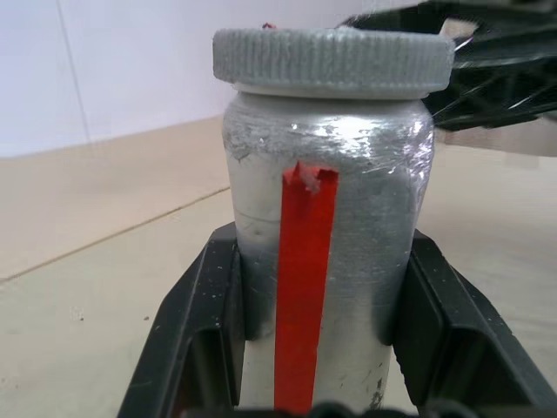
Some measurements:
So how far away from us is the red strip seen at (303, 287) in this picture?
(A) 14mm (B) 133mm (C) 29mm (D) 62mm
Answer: D
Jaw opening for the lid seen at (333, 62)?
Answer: 11mm
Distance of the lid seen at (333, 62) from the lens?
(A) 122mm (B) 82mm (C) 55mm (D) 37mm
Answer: C
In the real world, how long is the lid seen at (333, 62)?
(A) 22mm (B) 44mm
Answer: B
